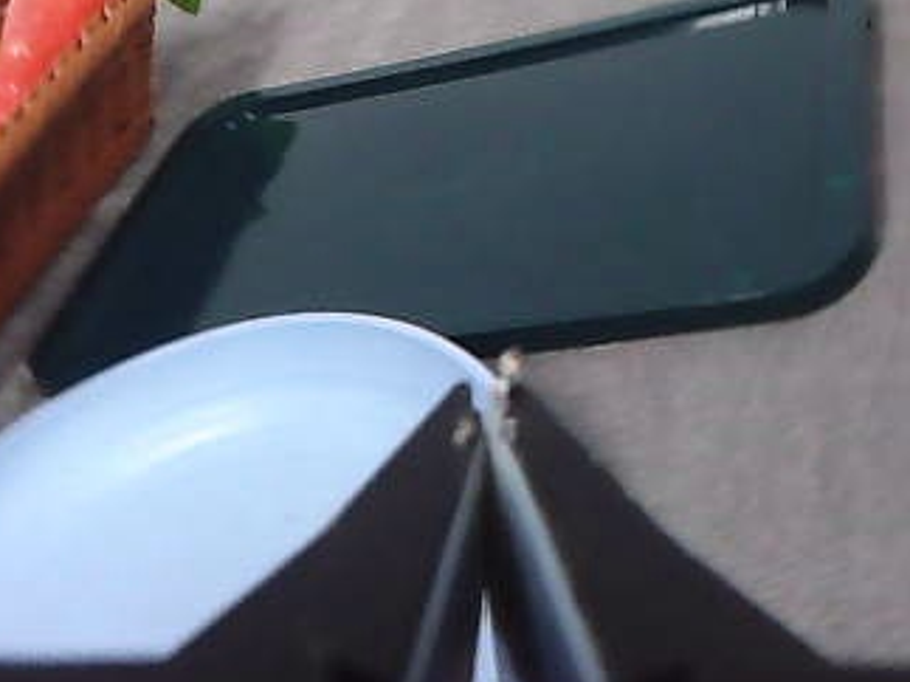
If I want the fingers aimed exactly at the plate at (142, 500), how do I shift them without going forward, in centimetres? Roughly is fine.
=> left: 9 cm, then down: 13 cm
